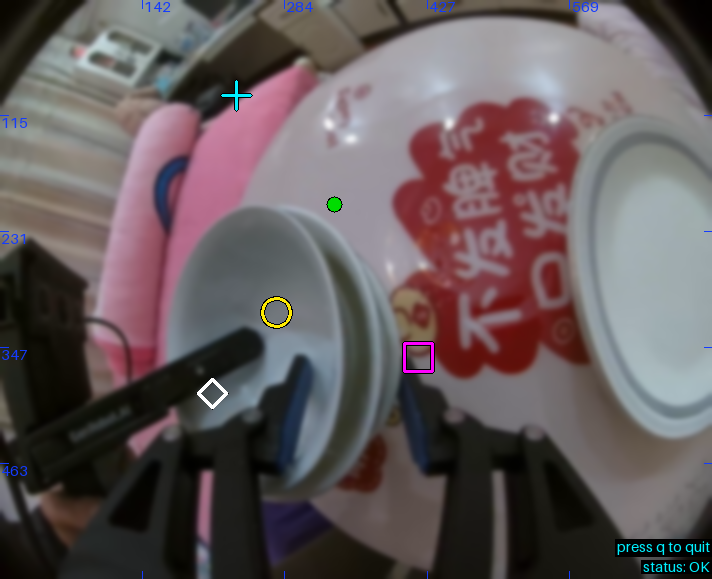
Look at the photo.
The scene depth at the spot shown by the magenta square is 173 millimetres.
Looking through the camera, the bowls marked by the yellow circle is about 148 millimetres away.
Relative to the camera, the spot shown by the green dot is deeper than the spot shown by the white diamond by 85 millimetres.
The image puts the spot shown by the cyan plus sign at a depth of 1494 millimetres.
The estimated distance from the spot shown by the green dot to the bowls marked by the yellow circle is 123 millimetres.
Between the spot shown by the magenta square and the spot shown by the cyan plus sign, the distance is 2186 millimetres.
